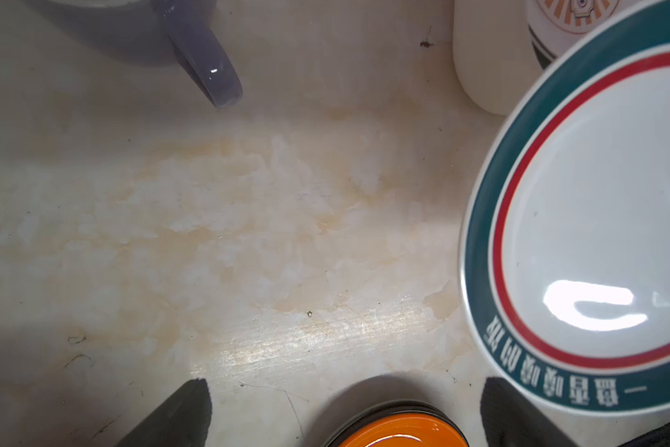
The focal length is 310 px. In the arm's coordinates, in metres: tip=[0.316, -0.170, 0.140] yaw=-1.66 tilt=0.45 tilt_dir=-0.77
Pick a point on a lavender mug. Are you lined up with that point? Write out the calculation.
Lavender mug: pixel (124, 5)
Spot straight below the gripper: (283, 279)
Offset right in the image ~ -0.062 m
Offset up in the image ~ 0.120 m
Image right, in the arm's axes = (cos(yaw), sin(yaw)) = (cos(-1.66), sin(-1.66)) = (-0.089, -0.996)
Image up, in the arm's axes = (-sin(yaw), cos(yaw)) = (0.996, -0.089)
Move = offset right * image right + offset up * image up = -0.062 * (-0.089, -0.996) + 0.120 * (0.996, -0.089) = (0.125, 0.051) m
Target = tip + move = (0.316, -0.170) + (0.125, 0.051) = (0.441, -0.119) m
Distance to move = sqrt(0.125**2 + 0.051**2) = 0.135 m
Lined up (within 0.02 m)? 0.135 >= 0.02, so no
